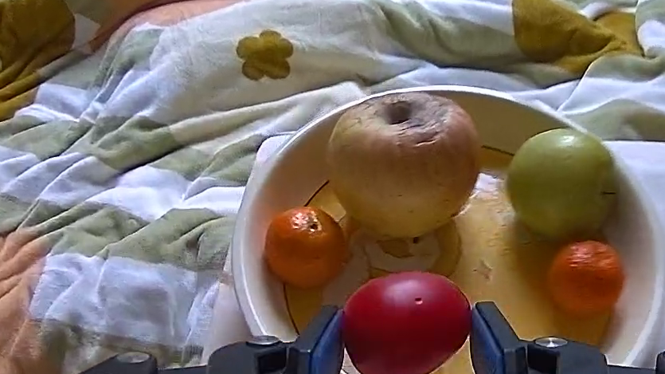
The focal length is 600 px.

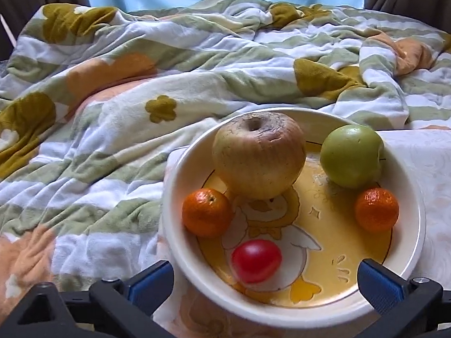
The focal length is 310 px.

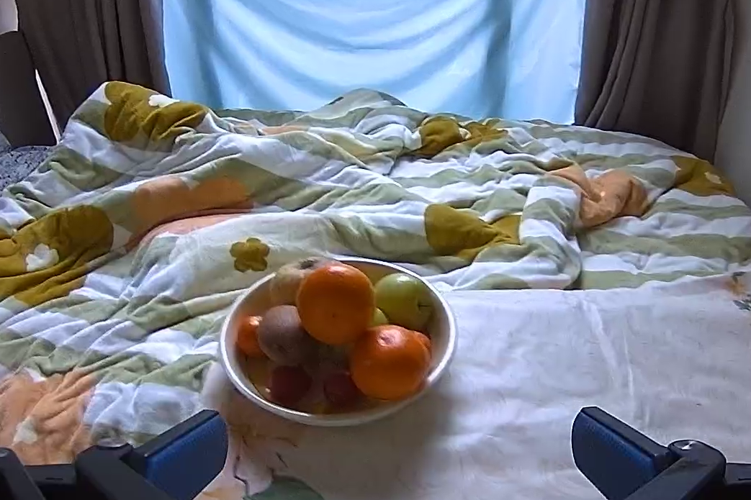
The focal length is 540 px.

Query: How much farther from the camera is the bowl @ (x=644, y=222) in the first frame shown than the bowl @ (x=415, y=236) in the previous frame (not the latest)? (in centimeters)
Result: 6.8
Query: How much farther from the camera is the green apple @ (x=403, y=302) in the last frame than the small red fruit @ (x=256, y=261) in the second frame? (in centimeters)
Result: 25.1
